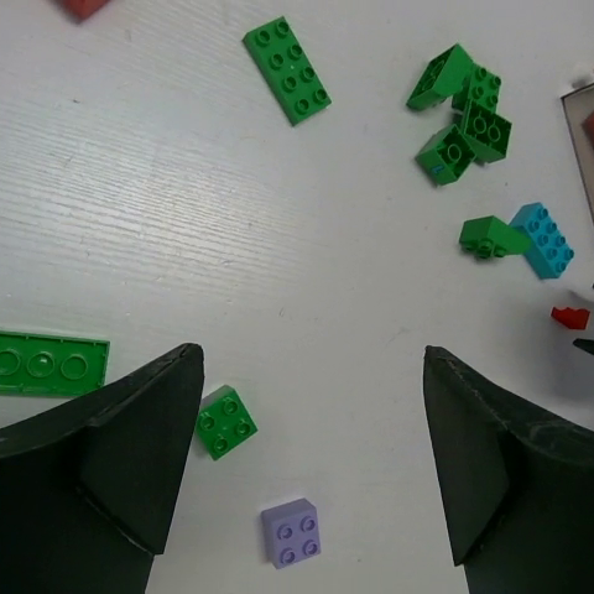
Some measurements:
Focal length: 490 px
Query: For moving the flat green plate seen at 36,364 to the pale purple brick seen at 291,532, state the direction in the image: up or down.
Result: down
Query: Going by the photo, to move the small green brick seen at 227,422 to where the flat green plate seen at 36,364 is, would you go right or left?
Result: left
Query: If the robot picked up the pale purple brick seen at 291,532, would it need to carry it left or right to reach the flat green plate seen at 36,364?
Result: left
